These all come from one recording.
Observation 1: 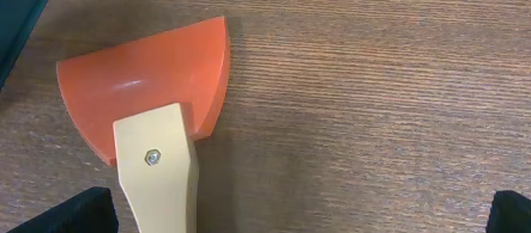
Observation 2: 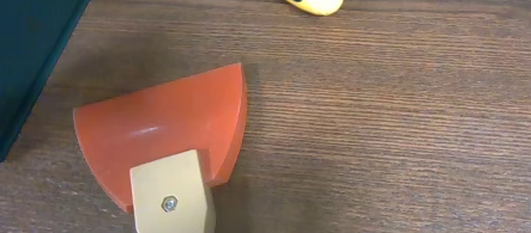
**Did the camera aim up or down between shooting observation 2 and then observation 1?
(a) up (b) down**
b

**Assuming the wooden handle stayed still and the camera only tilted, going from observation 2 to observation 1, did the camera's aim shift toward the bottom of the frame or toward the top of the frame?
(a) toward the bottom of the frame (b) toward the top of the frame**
a

